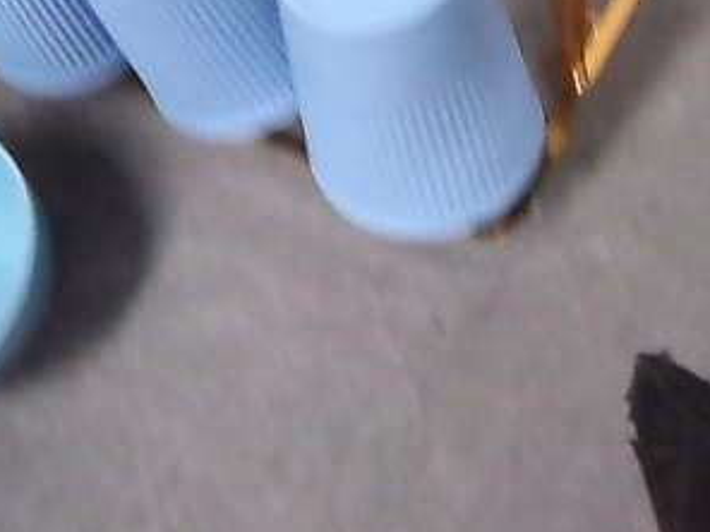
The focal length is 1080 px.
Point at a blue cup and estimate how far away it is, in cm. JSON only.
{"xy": [420, 104], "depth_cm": 30.8}
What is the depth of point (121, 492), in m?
0.406
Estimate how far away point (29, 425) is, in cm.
42.8
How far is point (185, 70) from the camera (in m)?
0.373
